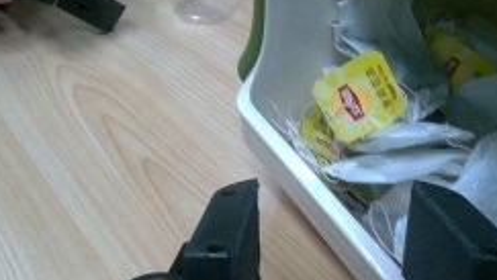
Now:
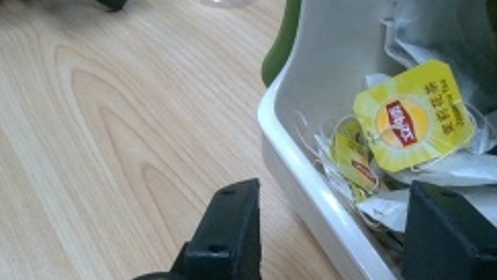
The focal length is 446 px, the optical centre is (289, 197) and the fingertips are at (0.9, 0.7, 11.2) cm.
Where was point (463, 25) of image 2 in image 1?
[394, 23]
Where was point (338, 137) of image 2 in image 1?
[305, 121]
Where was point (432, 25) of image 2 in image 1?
[369, 24]
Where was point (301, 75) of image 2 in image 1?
[270, 70]
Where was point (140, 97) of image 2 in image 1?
[135, 104]
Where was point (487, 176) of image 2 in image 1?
[415, 135]
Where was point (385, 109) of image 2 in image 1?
[337, 92]
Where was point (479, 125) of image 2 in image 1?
[411, 99]
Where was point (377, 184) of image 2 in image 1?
[338, 155]
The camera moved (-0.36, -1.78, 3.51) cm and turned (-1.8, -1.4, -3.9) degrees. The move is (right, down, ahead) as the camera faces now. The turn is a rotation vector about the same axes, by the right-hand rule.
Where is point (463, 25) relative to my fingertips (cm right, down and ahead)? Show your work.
Match in image 1: (394, 23)
Lens distortion: small
Corrected for the turn = (394, 23) rotated by (1.8, 1.4, 3.9) degrees = (419, 14)
Parallax in x = 419 - 463 = -44 px
Pixels from centre = 419 - 289 = 130 px
Depth = (focal length × move right - pixels from centre × move ahead) / parallax = (446 × (-0.36) - 130 × 3.51) / (-44) = (-160.56 - 456.3) / (-44) = -616.86 / (-44) = 14.0 cm
Right of the camera = (x - centre x) × depth / focal length = (463 - 289) × 14.0 / 446 = 5.5 cm
Down from the camera = (y - centre y) × depth / focal length = (25 - 197) × 14.0 / 446 = -5.4 cm
Offset = (right, down, depth) - fingertips = (5.5, -5.4, 14.0) - (0.9, 0.7, 11.2) = (4.6, -6.1, 2.8) cm
If I closed now, would that point be between the fingertips? no
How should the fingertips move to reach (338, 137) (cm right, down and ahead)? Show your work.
Match in image 1: (305, 121)
Lens distortion: small
Corrected for the turn = (305, 121) rotated by (1.8, 1.4, 3.9) degrees = (322, 108)
Parallax in y = 108 - 137 = -29 px
Pixels from centre = 108 - 197 = -89 px
Depth = (focal length × move down - pixels from centre × move ahead) / parallax = (446 × (-1.78) - (-89) × 3.51) / (-29) = (-793.88 - (-312.39)) / (-29) = -481.49 / (-29) = 16.6 cm
Right of the camera = (x - centre x) × depth / focal length = (338 - 289) × 16.6 / 446 = 1.8 cm
Down from the camera = (y - centre y) × depth / focal length = (137 - 197) × 16.6 / 446 = -2.2 cm
Offset = (right, down, depth) - fingertips = (1.8, -2.2, 16.6) - (0.9, 0.7, 11.2) = (0.9, -2.9, 5.4) cm
If I closed now, would that point be between the fingertips? no
